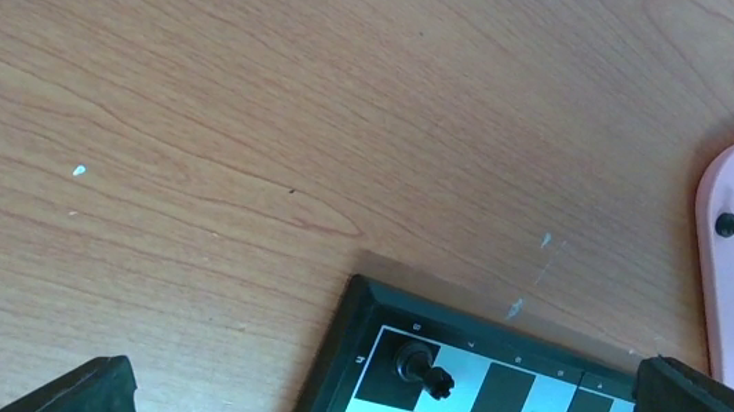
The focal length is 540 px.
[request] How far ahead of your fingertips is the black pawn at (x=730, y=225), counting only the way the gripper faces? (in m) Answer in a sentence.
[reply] Along where the gripper points, the separation between its tips and the black pawn at (x=730, y=225) is 0.221m.
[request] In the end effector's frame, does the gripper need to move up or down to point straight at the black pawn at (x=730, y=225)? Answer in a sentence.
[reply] In the gripper frame, the vertical direction toward the black pawn at (x=730, y=225) is down.
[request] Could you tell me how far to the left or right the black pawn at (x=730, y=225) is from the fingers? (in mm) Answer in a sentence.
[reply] The left/right displacement of the black pawn at (x=730, y=225) relative to the tool tip is 214mm to the right.
